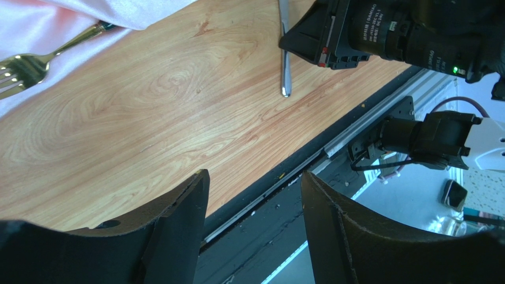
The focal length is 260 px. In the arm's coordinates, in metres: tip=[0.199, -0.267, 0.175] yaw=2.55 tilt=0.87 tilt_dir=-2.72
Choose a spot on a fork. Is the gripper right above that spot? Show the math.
Fork: at (25, 67)
Where the gripper would land: (177, 139)
Offset right in the picture ≈ -0.121 m
Offset up in the picture ≈ 0.068 m
Picture right, in the arm's axes = (cos(yaw), sin(yaw)) = (cos(2.55), sin(2.55)) = (-0.830, 0.558)
Picture up, in the arm's axes = (-sin(yaw), cos(yaw)) = (-0.558, -0.830)
Move = offset right · picture right + offset up · picture up = -0.121 · (-0.830, 0.558) + 0.068 · (-0.558, -0.830) = (0.062, -0.124) m
Goal = tip + move = (0.199, -0.267) + (0.062, -0.124) = (0.261, -0.391) m
Distance to move = √(0.062² + (-0.124)²) = 0.139 m
Lined up (within 0.02 m)? 0.139 ≥ 0.02, so no
